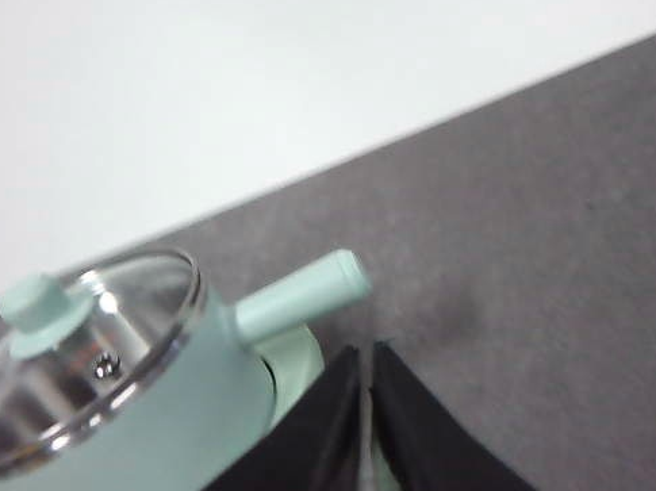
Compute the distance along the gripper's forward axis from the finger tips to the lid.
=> 182 mm
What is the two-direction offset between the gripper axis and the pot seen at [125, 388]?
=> 110 mm to the left; 103 mm down
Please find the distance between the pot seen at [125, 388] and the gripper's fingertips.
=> 199 mm
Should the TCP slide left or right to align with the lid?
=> left
